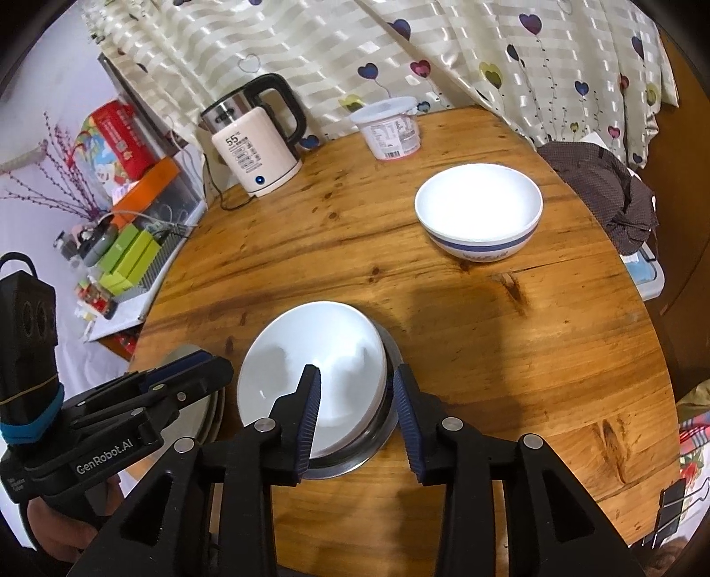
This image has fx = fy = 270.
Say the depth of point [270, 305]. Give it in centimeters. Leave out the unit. 31.5
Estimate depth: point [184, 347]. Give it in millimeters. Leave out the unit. 290
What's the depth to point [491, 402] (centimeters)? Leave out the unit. 16.5
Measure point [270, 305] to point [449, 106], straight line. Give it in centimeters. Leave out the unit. 63.0
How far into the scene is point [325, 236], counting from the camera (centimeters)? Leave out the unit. 35.0
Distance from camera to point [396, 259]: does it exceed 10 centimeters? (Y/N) Y
